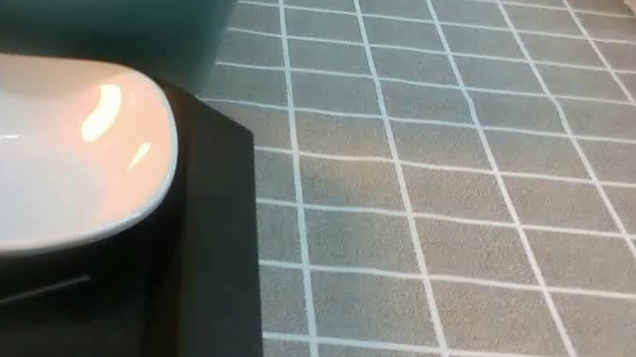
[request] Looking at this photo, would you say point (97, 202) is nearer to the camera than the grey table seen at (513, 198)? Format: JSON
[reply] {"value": true}
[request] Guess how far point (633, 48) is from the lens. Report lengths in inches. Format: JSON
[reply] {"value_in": 23.0}
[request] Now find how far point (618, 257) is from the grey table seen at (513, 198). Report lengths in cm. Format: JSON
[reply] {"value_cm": 5.4}
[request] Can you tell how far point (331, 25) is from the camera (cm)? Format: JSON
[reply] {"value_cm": 53.2}
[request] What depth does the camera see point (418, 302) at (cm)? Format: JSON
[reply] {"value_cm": 34.5}
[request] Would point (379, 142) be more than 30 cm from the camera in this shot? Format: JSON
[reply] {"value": true}
